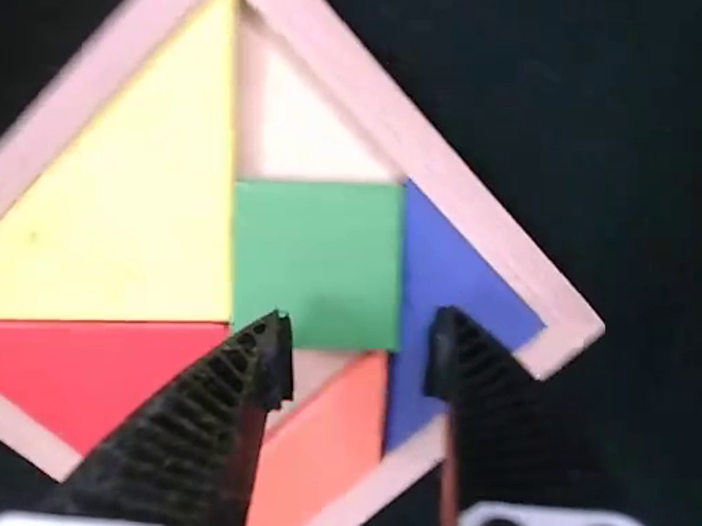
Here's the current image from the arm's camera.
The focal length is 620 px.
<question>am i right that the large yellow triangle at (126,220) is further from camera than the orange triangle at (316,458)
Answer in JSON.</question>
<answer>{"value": false}</answer>
